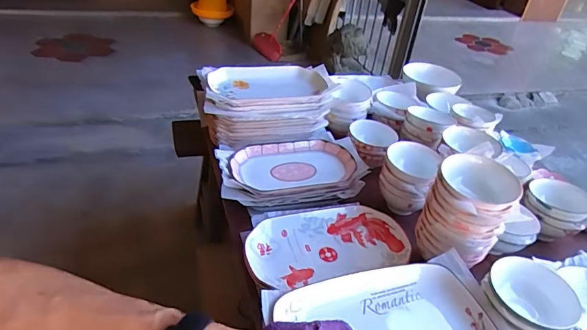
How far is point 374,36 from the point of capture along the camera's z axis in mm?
2747

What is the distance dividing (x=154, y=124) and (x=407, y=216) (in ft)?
5.080

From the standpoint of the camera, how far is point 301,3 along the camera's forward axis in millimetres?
2692

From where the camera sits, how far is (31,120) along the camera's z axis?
1934 millimetres

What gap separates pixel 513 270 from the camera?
24.62 inches

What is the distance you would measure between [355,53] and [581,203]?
73.80 inches

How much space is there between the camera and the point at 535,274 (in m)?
0.612

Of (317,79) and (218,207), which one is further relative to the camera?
(218,207)

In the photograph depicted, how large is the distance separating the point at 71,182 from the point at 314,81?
1244 millimetres

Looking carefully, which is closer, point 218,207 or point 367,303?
point 367,303

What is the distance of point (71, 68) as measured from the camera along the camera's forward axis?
228.4cm

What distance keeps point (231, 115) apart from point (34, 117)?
1.515 m

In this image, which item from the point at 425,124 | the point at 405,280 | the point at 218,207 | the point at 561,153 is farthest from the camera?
the point at 561,153

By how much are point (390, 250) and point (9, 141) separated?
5.780 ft

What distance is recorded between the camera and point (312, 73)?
1.058m

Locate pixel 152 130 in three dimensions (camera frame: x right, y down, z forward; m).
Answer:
(-0.717, -0.176, 2.023)

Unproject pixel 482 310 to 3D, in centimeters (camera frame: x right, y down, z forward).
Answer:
(27.7, 21.3, 58.4)

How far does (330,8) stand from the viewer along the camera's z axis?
276.8 cm

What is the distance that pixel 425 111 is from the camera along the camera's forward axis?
1.080 meters

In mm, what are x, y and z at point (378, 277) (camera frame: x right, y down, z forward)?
(132, 174, 619)

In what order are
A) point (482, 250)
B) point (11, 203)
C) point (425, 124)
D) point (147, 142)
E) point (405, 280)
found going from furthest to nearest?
point (147, 142), point (11, 203), point (425, 124), point (482, 250), point (405, 280)

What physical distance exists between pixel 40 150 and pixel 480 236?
1803 millimetres
